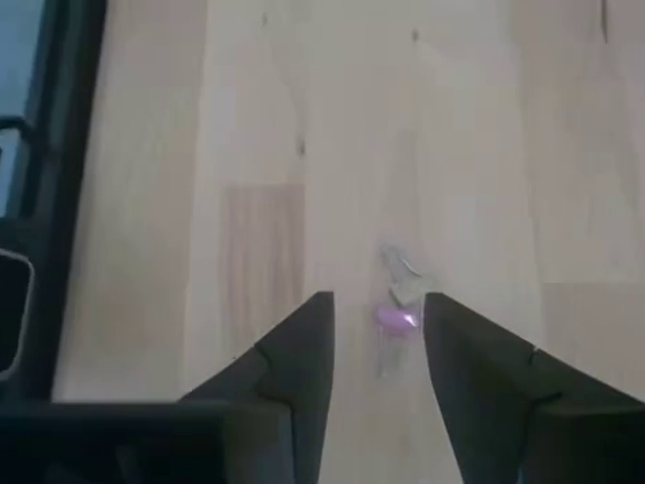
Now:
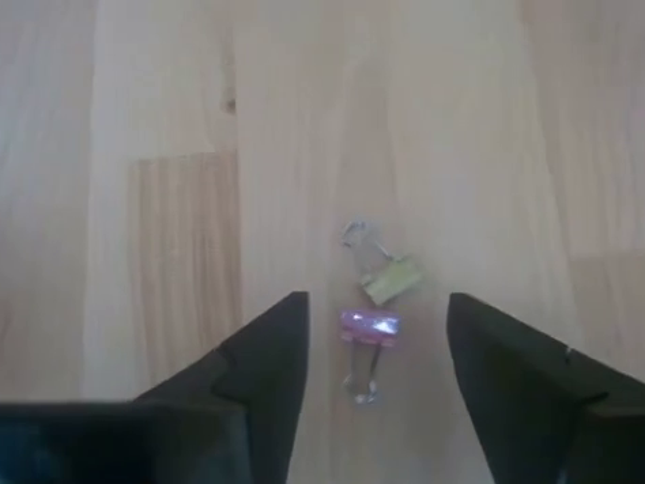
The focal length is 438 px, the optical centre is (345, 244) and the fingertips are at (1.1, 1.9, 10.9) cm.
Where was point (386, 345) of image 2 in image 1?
[406, 336]
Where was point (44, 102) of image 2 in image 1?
[159, 137]
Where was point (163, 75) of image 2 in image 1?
[252, 124]
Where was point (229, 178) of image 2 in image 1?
[298, 205]
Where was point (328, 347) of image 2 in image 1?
[365, 334]
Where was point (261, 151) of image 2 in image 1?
[324, 187]
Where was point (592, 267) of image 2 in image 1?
[558, 291]
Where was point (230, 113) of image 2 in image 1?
[301, 156]
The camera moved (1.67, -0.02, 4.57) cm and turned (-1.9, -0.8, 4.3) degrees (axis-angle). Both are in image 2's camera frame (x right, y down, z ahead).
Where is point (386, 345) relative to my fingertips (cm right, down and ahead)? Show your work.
Match in image 1: (406, 336)
Lens distortion: small
Corrected for the turn = (406, 336) rotated by (1.9, 0.8, -4.3) degrees = (418, 316)
Disparity in x = 418 - 386 = 32 px
Pixels from centre = 418 - 345 = 73 px
Depth = (focal length × move right - pixels from centre × move ahead) / disparity = (438 × 1.67 - 73 × 4.57) / 32 = (731.46 - 333.61) / 32 = 397.85 / 32 = 12.4 cm
Right of the camera = (x - centre x) × depth / focal length = (386 - 345) × 12.4 / 438 = 1.2 cm
Down from the camera = (y - centre y) × depth / focal length = (345 - 244) × 12.4 / 438 = 2.9 cm
From the fingertips = (right, down, depth) - fingertips = (1.2, 2.9, 12.4) - (1.1, 1.9, 10.9) = (0.1, 1.0, 1.5) cm
If I closed now, would that point be between the fingertips? maybe
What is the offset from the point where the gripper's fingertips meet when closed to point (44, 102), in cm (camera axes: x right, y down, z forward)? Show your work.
Match in image 1: (159, 137)
Lens distortion: small
Corrected for the turn = (159, 137) rotated by (1.9, 0.8, -4.3) degrees = (157, 136)
Disparity in x = 157 - 44 = 113 px
Pixels from centre = 157 - 345 = -188 px
Depth = (focal length × move right - pixels from centre × move ahead) / disparity = (438 × 1.67 - (-188) × 4.57) / 113 = (731.46 - (-859.16)) / 113 = 1590.62 / 113 = 14.1 cm
Right of the camera = (x - centre x) × depth / focal length = (44 - 345) × 14.1 / 438 = -9.7 cm
Down from the camera = (y - centre y) × depth / focal length = (102 - 244) × 14.1 / 438 = -4.6 cm
From the fingertips = (right, down, depth) - fingertips = (-9.7, -4.6, 14.1) - (1.1, 1.9, 10.9) = (-10.8, -6.5, 3.2) cm
If I closed now, would that point be between the fingertips? no
